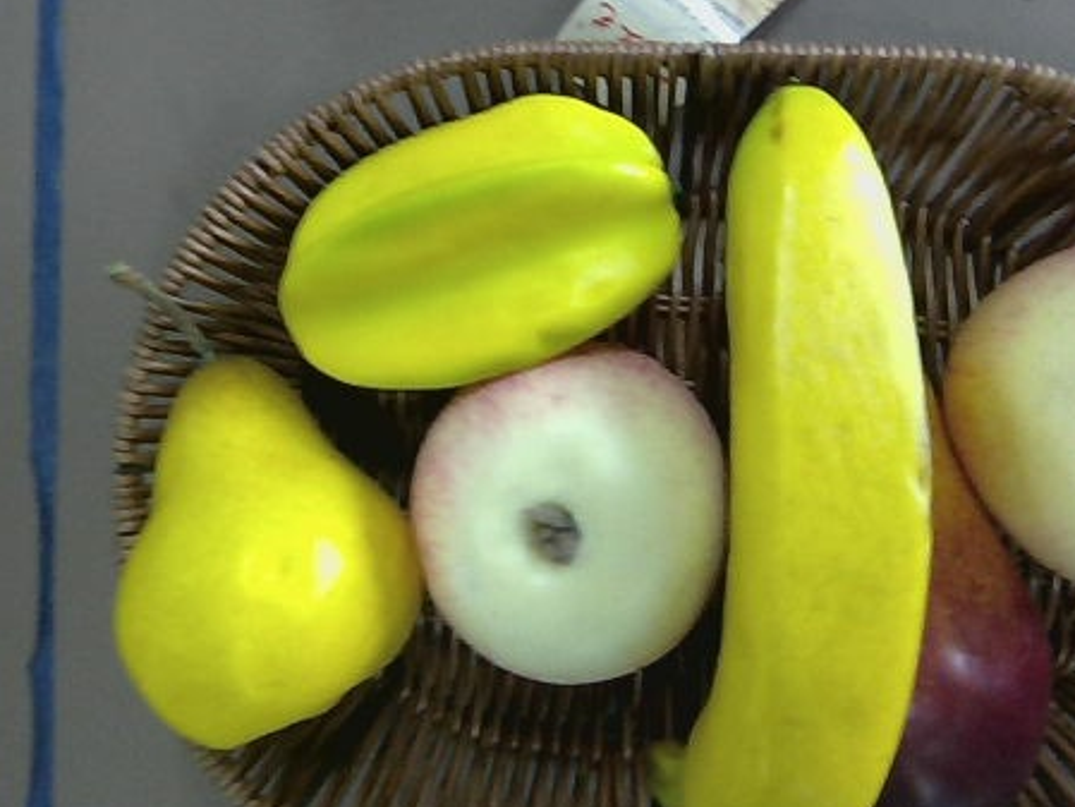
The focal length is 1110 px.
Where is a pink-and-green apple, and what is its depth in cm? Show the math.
Position in the image: (568, 480)
Endpoints: (525, 370), (626, 672)
Size in the image = sqrt((626 - 525)**2 + (672 - 370)**2) = 318 px
True size ~ 7.1 cm
Distance = focal length * true size / size in the image = 1110 * 7.1 / 318 = 24.8 cm
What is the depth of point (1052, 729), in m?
0.293
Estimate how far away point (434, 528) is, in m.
0.258
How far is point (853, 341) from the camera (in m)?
0.235
